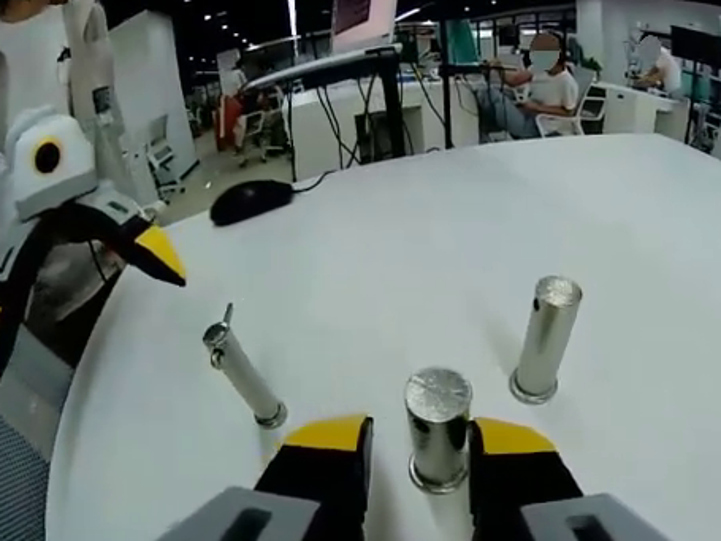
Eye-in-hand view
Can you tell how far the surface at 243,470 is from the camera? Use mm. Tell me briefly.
The surface at 243,470 sits 137 millimetres from the camera.

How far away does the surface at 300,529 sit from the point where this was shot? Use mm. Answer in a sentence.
The camera sees the surface at 300,529 at a depth of 54 millimetres.

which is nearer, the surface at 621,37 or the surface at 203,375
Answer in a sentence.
Depth-wise, of the surface at 621,37 and the surface at 203,375, the nearer is the surface at 203,375.

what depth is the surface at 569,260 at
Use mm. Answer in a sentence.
Along the camera's viewing axis, the surface at 569,260 is 223 millimetres out.

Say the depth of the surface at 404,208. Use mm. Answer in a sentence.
The distance between the lens and the surface at 404,208 is 340 millimetres.

